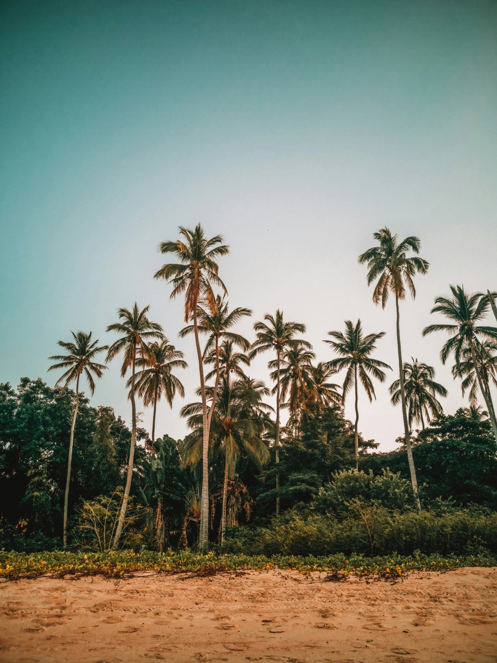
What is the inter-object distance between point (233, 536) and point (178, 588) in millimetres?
10581

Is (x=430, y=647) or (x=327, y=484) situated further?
(x=327, y=484)

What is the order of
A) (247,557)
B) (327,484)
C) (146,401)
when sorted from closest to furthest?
(247,557) < (327,484) < (146,401)

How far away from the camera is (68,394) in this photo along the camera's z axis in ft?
103

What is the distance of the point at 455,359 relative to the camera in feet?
78.6

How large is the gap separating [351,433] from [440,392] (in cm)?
747

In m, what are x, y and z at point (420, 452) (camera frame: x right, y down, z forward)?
(10.93, 7.69, 23.41)

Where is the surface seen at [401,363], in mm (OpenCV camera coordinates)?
(8893, 1860, 21422)

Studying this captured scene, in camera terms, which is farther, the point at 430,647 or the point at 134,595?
the point at 134,595

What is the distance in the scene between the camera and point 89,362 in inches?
1093

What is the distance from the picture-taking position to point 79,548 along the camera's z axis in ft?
64.3

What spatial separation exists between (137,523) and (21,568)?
13982 millimetres

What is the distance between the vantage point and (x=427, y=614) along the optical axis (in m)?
5.05

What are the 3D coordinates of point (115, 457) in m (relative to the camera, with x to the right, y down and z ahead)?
(-9.98, 9.46, 27.67)

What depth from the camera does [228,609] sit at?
5562 millimetres

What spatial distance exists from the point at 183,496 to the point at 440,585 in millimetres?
16644

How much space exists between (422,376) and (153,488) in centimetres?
2310

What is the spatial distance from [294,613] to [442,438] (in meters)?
22.2

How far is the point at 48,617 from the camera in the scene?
5176 mm

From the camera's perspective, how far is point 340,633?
447 cm

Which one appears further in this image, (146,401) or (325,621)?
(146,401)

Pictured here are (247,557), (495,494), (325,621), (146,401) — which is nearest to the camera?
(325,621)

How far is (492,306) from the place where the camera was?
20.9 meters
